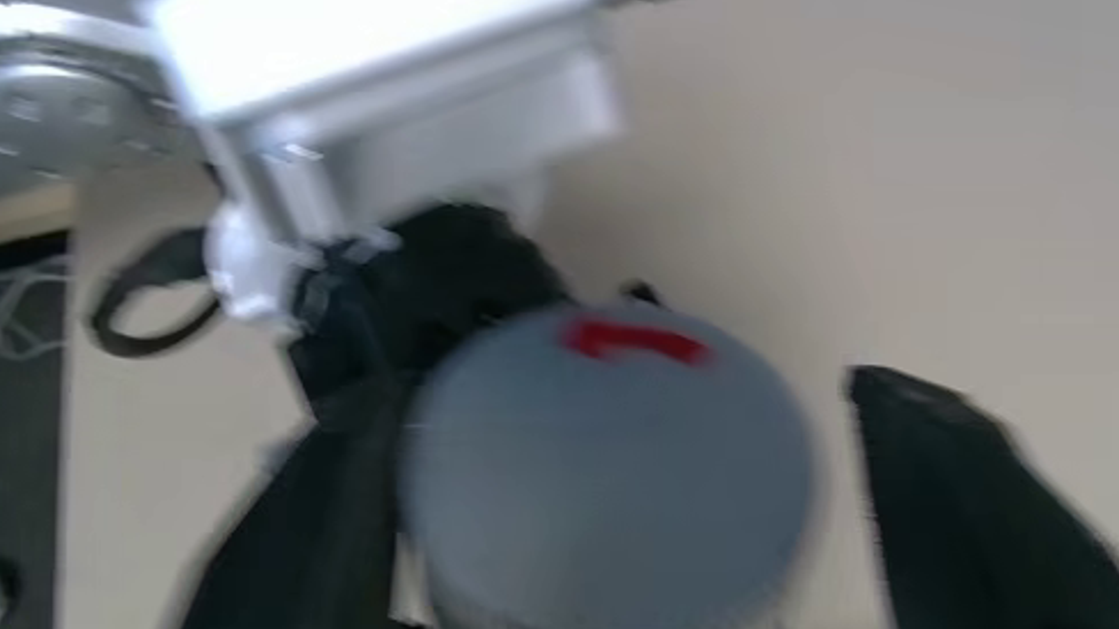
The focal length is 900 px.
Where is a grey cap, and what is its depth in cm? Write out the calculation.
Position in the image: (608, 464)
Opposite edges: (402, 494), (810, 494)
Span in pixels = 810 − 402 = 408 px
Physical span ≈ 4.7 cm
Distance from the camera = focal length × physical span / span in pixels = 900 × 4.7 / 408 = 10.4 cm
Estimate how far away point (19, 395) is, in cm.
106.4
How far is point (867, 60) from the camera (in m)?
0.432
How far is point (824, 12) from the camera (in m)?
0.455
